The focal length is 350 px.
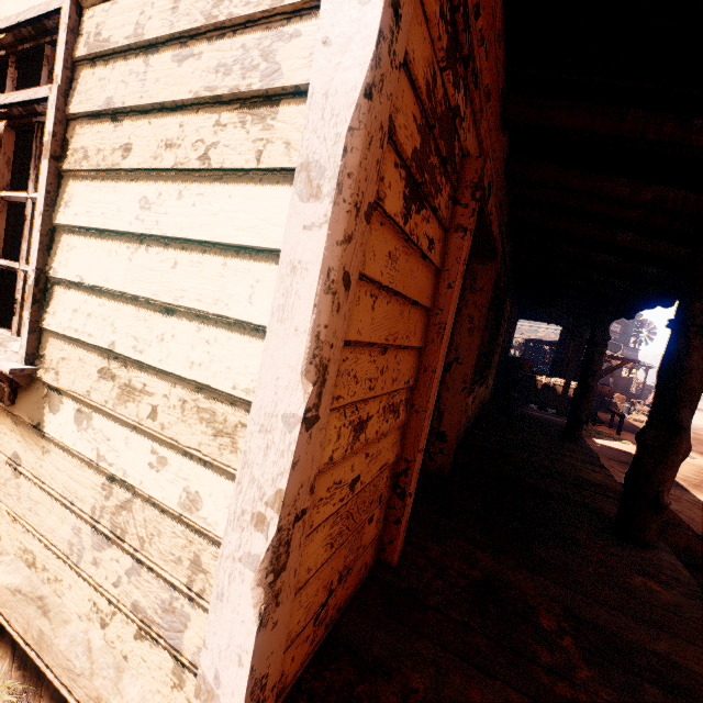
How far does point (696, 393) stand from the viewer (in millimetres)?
2777

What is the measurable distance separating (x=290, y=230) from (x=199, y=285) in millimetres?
373

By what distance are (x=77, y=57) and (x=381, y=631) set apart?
2.71 meters

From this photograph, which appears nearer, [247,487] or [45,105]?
[247,487]

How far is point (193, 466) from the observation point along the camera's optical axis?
3.61 feet

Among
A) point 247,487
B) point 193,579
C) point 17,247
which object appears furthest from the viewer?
point 17,247

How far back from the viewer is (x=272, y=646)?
1049mm

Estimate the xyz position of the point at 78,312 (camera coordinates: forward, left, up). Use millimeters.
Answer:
(1369, 1063, 152)

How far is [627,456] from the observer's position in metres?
10.7

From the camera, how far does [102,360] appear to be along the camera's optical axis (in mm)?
1311

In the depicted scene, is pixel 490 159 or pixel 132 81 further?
pixel 490 159

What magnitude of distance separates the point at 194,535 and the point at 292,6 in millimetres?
1542

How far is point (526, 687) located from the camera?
4.81 feet

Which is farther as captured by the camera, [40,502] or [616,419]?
[616,419]

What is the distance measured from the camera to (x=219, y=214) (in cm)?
105

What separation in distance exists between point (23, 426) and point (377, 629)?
1.83m

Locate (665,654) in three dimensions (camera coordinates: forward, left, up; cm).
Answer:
(180, -161, -155)

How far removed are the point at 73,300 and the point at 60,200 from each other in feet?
1.38

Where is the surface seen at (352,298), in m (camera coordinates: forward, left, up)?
(1.00, 0.00, 0.15)

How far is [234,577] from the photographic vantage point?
38.7 inches

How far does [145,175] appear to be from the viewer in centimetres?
121

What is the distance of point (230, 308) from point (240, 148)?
18.1 inches

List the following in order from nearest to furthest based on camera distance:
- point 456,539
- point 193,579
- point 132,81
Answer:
point 193,579, point 132,81, point 456,539
